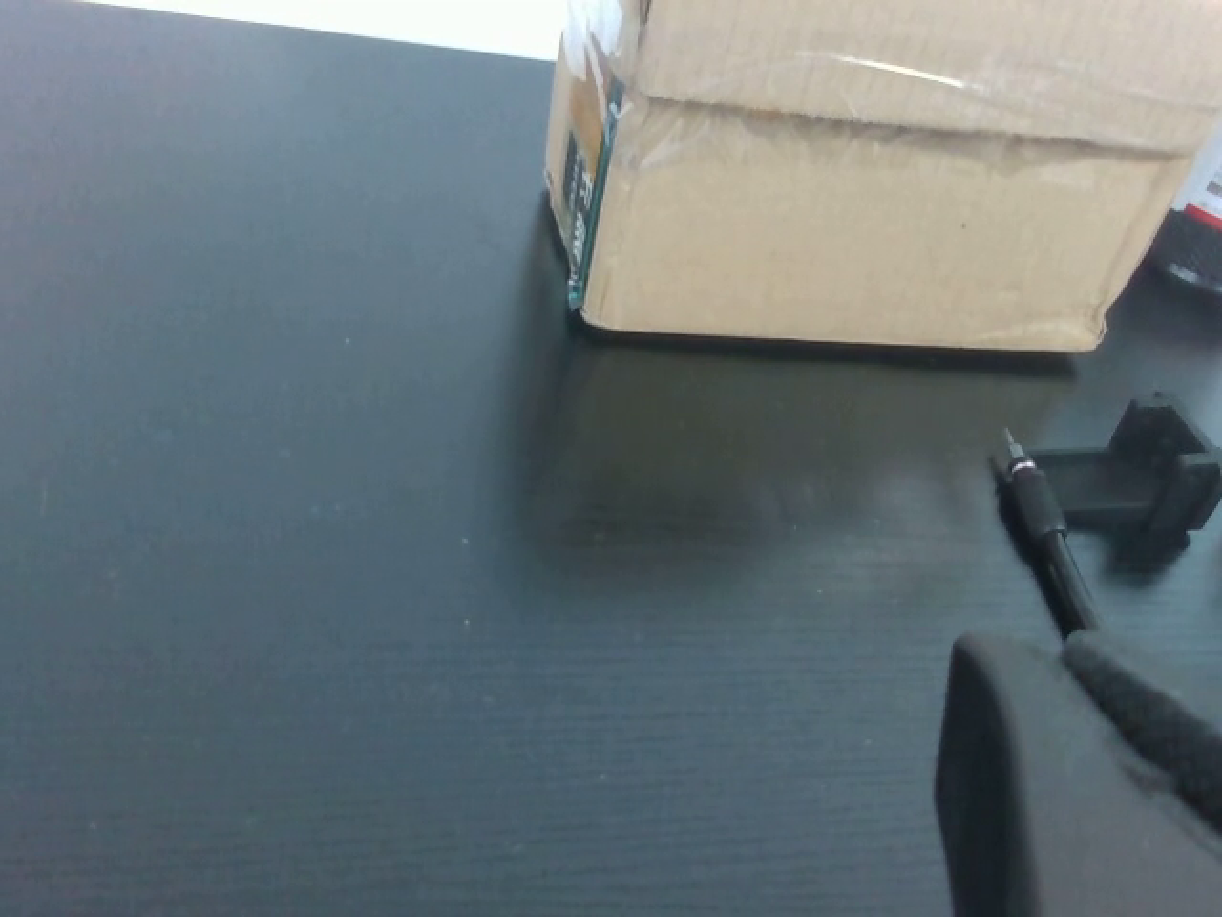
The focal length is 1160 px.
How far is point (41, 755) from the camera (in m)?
0.245
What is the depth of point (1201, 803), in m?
0.080
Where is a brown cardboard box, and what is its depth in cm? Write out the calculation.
Position in the image: (860, 213)
Endpoints: (545, 176), (1186, 176)
Size in the image = 1186 - 545 = 641 px
Physical size ≈ 22.8 cm
Distance from the camera = focal length · physical size / size in the image = 1160 · 22.8 / 641 = 41.3 cm
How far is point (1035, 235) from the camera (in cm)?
39.9
